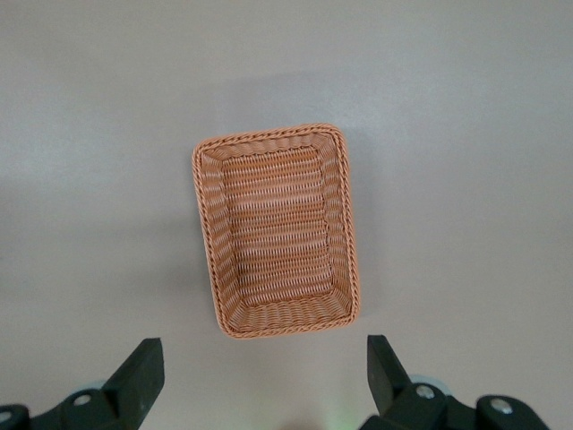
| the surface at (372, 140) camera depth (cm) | 59 |
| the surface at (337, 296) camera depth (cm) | 62 |
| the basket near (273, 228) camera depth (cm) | 62 |
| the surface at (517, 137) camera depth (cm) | 59 |
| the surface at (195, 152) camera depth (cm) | 54 |
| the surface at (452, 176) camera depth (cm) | 60 |
